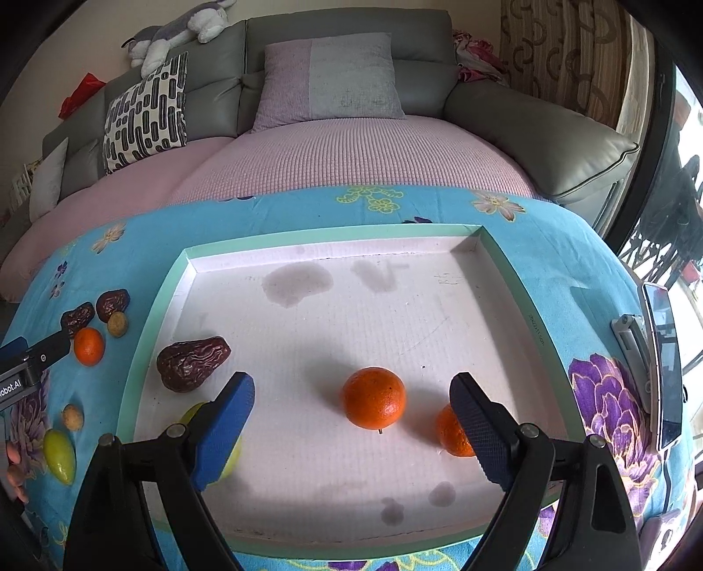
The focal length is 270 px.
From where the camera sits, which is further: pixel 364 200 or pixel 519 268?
pixel 364 200

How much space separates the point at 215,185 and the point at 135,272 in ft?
0.704

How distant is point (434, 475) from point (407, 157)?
43.2 centimetres

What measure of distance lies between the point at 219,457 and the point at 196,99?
1059 millimetres

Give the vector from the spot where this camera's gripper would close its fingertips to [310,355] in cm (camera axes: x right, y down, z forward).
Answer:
(-2.8, -0.1, 4.8)

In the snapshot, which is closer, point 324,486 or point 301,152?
point 324,486

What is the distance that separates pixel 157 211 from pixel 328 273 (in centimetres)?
32.6

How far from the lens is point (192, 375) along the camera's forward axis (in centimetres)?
14.7

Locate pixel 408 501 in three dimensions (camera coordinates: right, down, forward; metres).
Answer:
(0.032, 0.110, 0.116)

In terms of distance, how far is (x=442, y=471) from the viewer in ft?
0.410

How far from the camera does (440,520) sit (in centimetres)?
10.6

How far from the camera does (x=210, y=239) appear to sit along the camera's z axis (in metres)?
0.272

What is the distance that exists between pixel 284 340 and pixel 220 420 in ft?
0.358

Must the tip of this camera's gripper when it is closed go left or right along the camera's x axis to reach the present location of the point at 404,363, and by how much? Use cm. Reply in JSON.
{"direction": "right", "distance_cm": 3.5}

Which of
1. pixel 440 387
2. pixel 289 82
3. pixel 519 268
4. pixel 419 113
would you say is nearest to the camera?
pixel 440 387

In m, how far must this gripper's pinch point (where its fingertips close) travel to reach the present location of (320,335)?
0.064

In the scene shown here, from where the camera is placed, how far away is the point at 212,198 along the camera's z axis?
373 millimetres

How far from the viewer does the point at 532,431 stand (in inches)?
2.52

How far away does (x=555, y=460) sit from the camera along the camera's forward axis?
50 millimetres

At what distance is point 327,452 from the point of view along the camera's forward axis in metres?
0.136

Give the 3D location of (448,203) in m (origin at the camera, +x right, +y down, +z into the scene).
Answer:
(0.119, -0.120, 0.297)

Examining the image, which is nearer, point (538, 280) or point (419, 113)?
point (538, 280)

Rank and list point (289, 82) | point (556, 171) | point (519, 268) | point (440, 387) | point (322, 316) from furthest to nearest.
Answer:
point (289, 82) > point (556, 171) > point (519, 268) > point (322, 316) > point (440, 387)

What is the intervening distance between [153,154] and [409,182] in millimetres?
811

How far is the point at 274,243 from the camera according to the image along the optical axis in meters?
0.225

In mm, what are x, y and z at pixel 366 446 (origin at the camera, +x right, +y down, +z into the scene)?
(9, 82, 138)

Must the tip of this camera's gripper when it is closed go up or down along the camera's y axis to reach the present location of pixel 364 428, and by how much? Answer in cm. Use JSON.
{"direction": "down", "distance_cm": 3.1}
